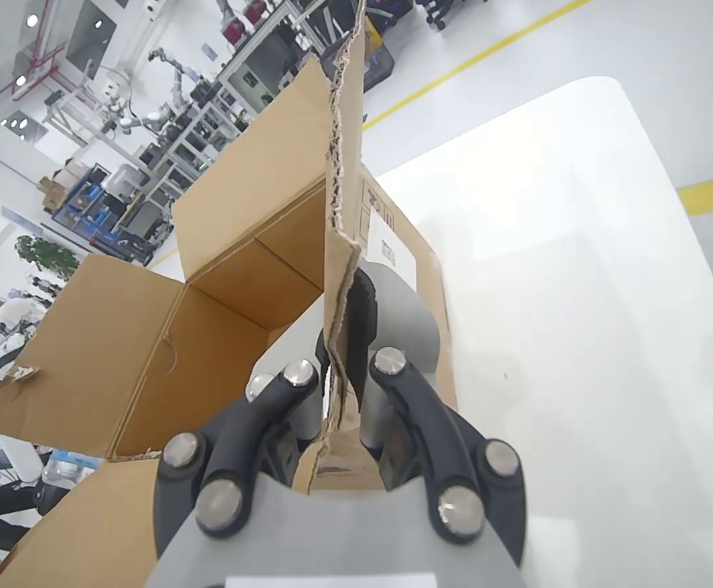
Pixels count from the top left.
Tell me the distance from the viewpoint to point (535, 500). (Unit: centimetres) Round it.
Roughly 20 cm.
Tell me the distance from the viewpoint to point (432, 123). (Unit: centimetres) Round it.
Roughly 167 cm.
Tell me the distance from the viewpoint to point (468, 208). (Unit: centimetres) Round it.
Roughly 38 cm.
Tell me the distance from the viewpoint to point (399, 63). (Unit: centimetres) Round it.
Roughly 238 cm.
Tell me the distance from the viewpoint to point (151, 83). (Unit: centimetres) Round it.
Roughly 456 cm.
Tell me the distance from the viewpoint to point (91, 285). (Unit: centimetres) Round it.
Roughly 35 cm.
